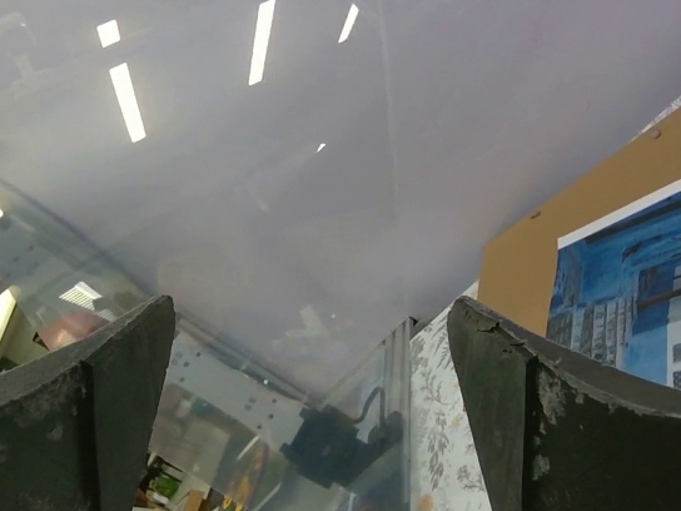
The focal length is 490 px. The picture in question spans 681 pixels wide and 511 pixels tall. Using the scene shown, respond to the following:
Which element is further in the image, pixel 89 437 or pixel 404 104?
pixel 404 104

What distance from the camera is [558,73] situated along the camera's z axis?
0.662m

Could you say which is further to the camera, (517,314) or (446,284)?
(446,284)

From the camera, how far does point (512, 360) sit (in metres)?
0.103

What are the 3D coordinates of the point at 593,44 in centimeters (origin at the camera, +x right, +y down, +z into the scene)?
(32.6, -27.2, 64.0)

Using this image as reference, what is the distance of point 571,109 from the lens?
26.84 inches

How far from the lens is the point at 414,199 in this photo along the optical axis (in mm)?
782

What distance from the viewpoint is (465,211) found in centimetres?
78.1

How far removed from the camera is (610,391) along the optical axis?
3.09 inches

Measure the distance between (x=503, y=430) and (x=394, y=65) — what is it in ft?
2.140

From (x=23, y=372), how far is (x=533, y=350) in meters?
0.098

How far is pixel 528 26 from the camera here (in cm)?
63.9

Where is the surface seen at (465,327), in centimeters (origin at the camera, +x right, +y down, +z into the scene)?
(3.3, 1.9, 13.4)

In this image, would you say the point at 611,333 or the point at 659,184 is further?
the point at 659,184

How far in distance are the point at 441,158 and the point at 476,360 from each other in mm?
650

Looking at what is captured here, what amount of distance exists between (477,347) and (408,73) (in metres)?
0.630

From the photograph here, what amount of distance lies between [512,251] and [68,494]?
0.703 metres

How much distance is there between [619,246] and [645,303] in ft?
0.303

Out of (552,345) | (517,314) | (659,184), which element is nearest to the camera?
(552,345)

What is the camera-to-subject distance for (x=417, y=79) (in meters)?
0.690

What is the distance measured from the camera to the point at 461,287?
0.847 meters

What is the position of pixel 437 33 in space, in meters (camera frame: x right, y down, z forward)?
(0.130, -0.298, 0.657)

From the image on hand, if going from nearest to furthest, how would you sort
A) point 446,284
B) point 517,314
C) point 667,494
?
1. point 667,494
2. point 517,314
3. point 446,284
